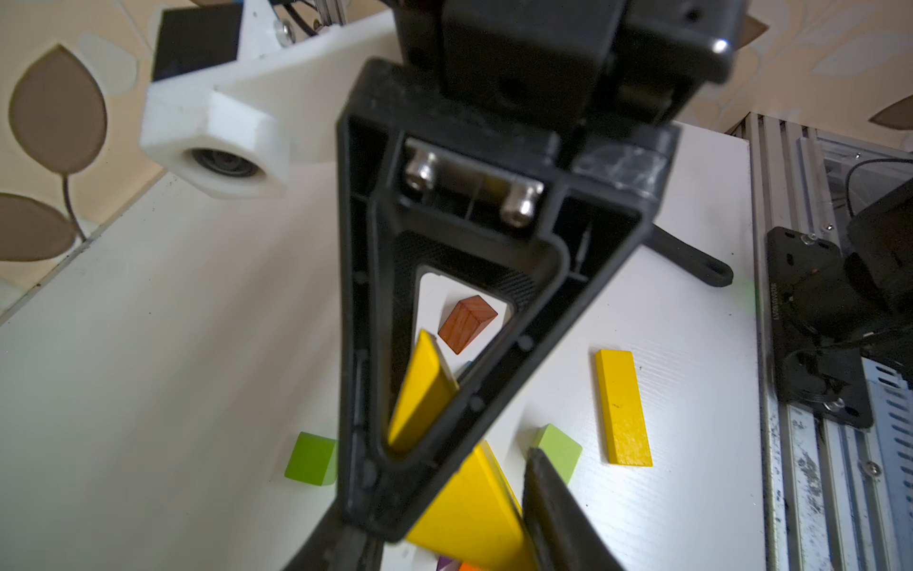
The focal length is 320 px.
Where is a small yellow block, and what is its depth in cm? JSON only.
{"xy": [623, 409], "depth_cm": 27.4}
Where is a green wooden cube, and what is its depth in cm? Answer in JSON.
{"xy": [312, 462], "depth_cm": 24.1}
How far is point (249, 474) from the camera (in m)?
0.261
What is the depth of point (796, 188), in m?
0.412
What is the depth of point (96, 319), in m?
0.319
